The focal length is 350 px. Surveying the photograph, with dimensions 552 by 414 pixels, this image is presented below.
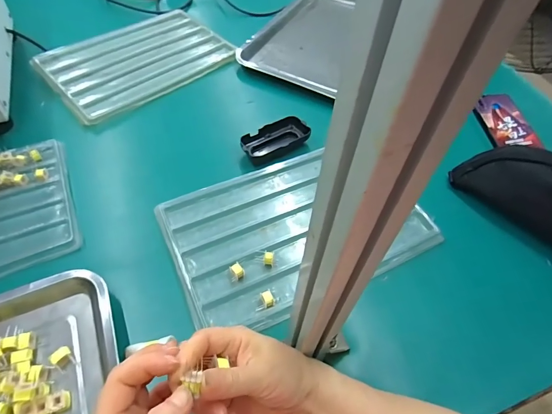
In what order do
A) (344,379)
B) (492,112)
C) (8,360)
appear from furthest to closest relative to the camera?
(492,112) > (8,360) > (344,379)

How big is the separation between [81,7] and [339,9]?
59.1cm

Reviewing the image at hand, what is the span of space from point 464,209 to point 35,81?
29.29 inches

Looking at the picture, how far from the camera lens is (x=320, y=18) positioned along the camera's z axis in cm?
85.0

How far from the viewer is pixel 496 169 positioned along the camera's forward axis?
18.23 inches

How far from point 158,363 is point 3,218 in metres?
0.375

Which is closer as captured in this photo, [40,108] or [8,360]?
[8,360]

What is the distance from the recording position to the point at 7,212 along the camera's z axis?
45.9 centimetres

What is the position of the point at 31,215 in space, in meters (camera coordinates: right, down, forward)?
(-0.323, 0.011, 0.460)

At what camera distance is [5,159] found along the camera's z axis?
49.6 centimetres

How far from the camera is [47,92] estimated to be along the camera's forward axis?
612 mm

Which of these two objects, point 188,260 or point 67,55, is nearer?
point 188,260

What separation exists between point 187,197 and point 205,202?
2.6 centimetres

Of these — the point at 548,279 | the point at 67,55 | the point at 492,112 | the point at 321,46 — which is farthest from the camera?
the point at 321,46

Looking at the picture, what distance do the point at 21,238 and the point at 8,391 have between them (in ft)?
0.640

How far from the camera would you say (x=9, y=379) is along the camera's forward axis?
0.313 m

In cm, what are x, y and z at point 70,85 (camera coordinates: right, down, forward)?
(-35.5, -21.1, 60.4)

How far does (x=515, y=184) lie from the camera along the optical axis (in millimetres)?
457

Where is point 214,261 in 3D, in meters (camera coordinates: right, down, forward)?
(-0.075, 0.067, 0.425)

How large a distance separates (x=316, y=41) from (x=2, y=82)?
0.661 m

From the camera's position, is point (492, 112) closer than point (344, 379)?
No

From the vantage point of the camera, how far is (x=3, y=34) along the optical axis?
61.1cm

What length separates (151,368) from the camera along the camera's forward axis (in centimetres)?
22.1
